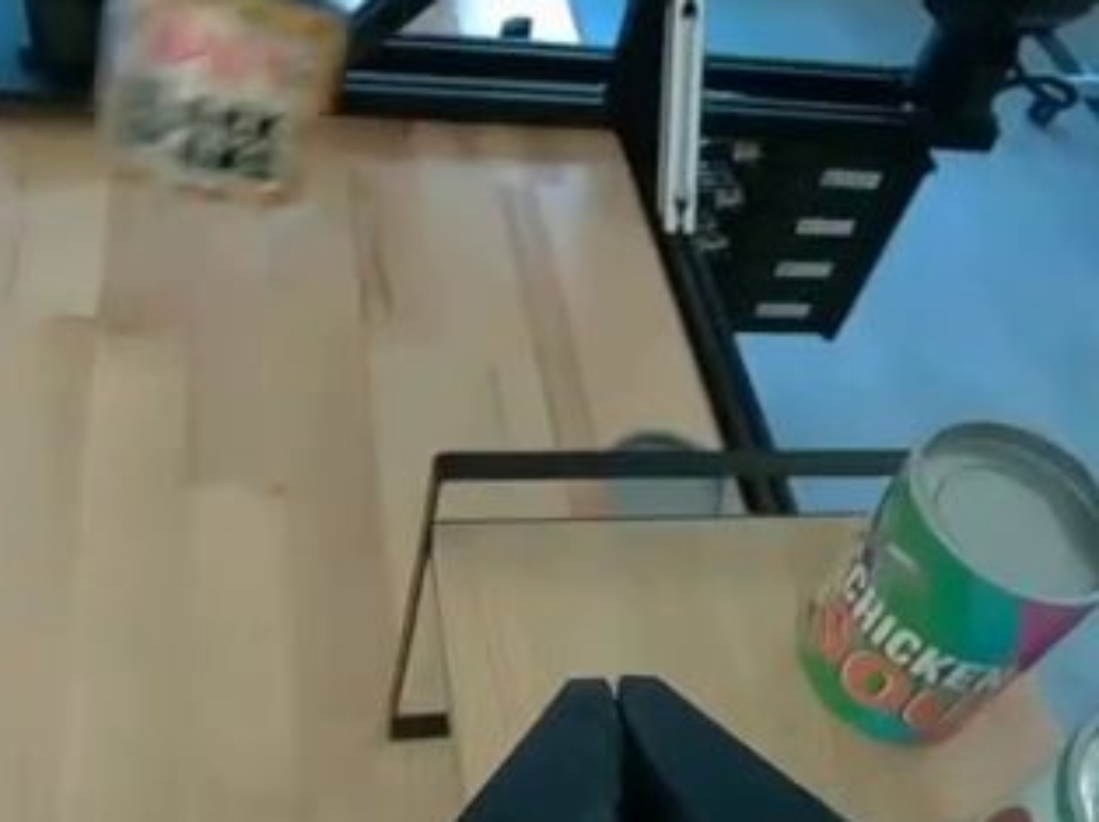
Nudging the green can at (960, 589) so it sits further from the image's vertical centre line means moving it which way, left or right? Right
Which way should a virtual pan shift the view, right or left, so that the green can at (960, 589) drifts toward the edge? Left
